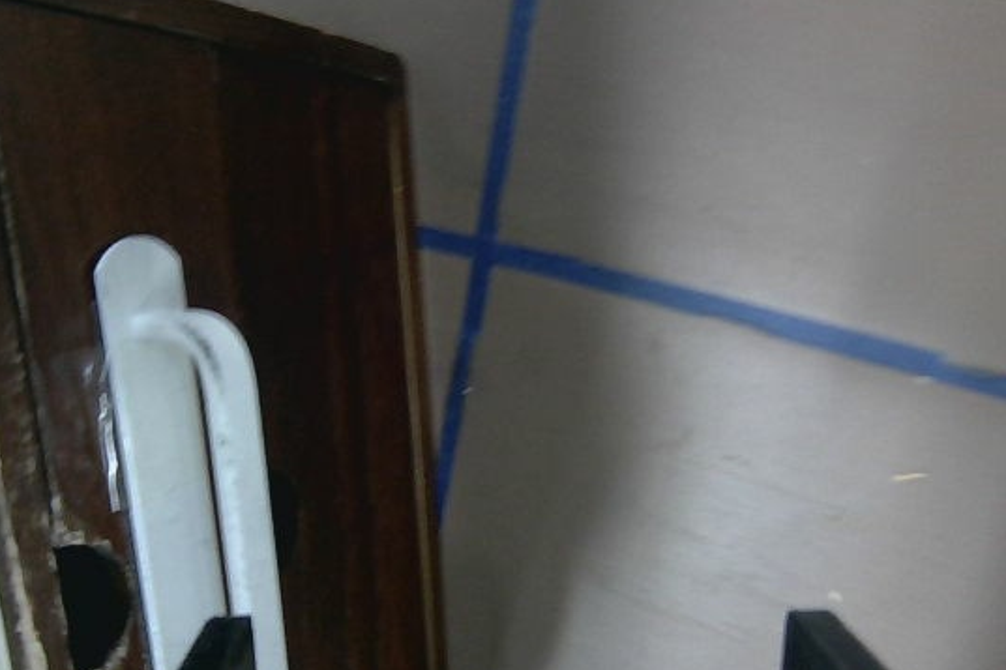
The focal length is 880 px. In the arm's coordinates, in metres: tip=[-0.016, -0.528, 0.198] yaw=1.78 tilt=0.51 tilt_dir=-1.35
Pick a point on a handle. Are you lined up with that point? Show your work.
Handle: pixel (165, 349)
Where the gripper would land: (754, 423)
Gap right in the picture ≈ -0.131 m
Gap up in the picture ≈ 0.041 m
Picture right, in the arm's axes = (cos(yaw), sin(yaw)) = (cos(1.78), sin(1.78)) = (-0.208, 0.978)
Picture up, in the arm's axes = (-sin(yaw), cos(yaw)) = (-0.978, -0.208)
Move = gap right × picture right + gap up × picture up = -0.131 × (-0.208, 0.978) + 0.041 × (-0.978, -0.208) = (-0.013, -0.137) m
New position = tip + move = (-0.016, -0.528) + (-0.013, -0.137) = (-0.029, -0.665) m
Length of the move = √((-0.013)² + (-0.137)²) = 0.138 m
Lined up (within 0.02 m)? 0.138 ≥ 0.02, so no
